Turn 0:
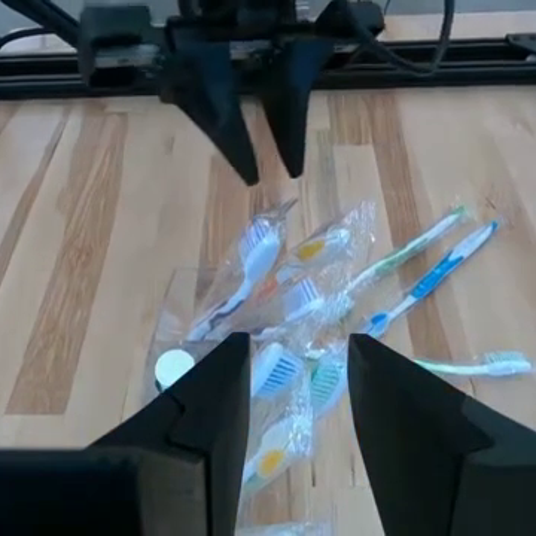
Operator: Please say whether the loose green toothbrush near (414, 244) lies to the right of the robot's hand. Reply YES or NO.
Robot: YES
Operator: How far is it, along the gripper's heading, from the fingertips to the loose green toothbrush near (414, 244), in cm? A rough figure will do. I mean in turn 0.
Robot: 31 centimeters
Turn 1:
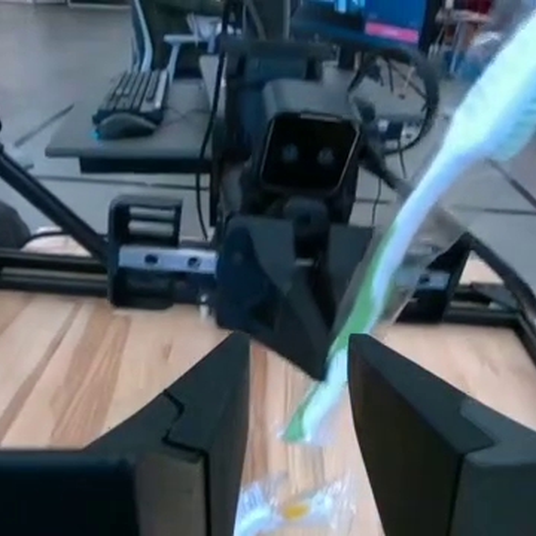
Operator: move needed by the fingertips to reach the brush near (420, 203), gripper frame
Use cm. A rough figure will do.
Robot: 3 centimeters to the right, 3 centimeters up, 2 centimeters forward
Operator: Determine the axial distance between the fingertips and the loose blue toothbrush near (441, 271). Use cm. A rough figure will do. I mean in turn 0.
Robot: 28 centimeters
